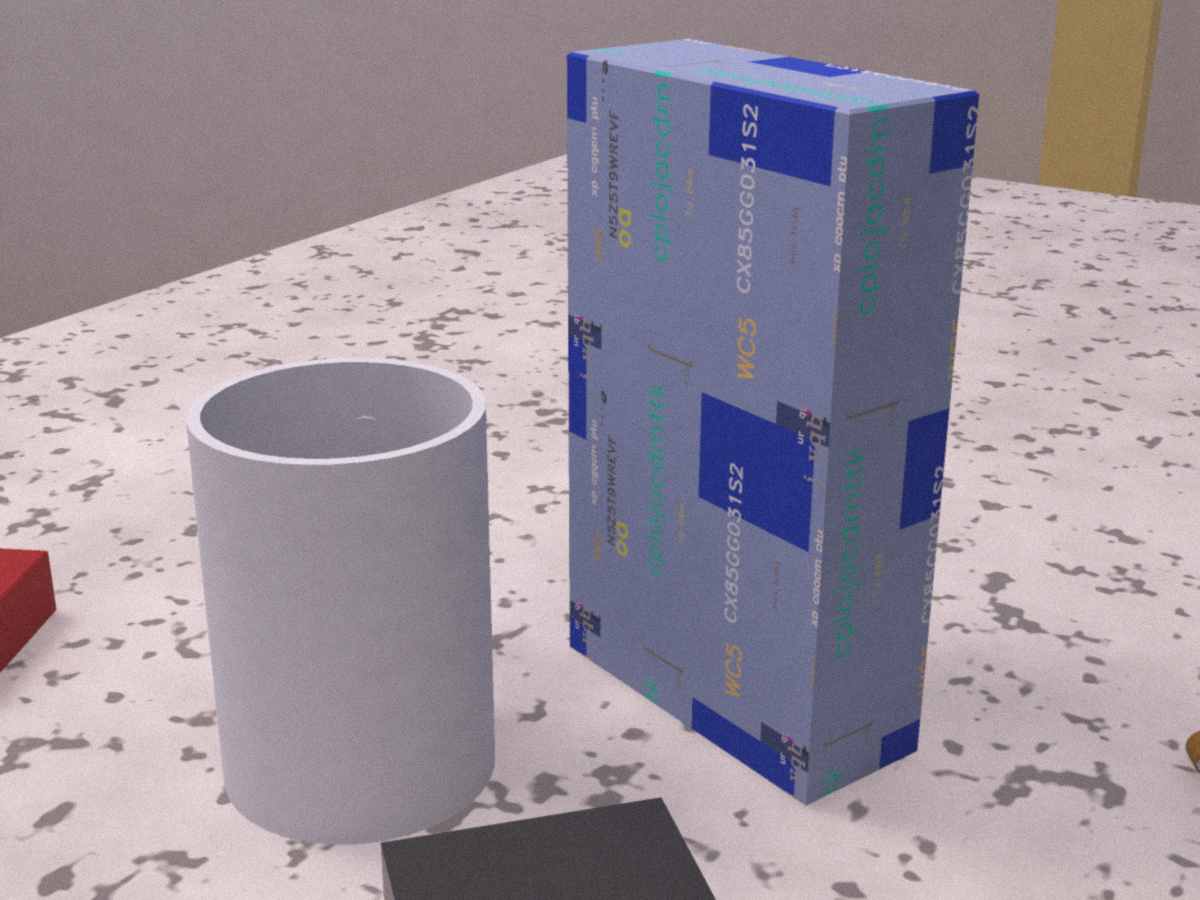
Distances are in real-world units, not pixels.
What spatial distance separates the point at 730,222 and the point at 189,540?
0.243 metres

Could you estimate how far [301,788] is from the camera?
36.1 centimetres

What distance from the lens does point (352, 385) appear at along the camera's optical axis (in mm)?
391

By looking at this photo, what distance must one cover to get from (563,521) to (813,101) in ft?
0.761

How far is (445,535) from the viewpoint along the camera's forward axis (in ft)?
1.144

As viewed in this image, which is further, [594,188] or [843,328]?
[594,188]

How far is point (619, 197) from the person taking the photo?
1.255ft

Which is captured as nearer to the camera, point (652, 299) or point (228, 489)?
point (228, 489)

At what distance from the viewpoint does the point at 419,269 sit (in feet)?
2.648

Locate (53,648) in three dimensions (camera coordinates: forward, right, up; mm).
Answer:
(449, -155, -56)

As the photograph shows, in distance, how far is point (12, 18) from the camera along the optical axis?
3120 mm

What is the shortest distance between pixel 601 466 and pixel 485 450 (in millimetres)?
60

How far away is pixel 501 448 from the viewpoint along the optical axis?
0.587 metres

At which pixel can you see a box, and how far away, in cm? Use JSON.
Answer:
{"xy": [762, 392], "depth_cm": 35.7}

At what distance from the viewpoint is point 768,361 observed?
1.157 feet

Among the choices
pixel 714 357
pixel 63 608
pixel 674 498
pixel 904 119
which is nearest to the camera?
pixel 904 119

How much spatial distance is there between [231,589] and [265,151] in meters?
2.987

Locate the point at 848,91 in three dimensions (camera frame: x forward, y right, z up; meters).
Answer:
(0.336, 0.053, 0.076)
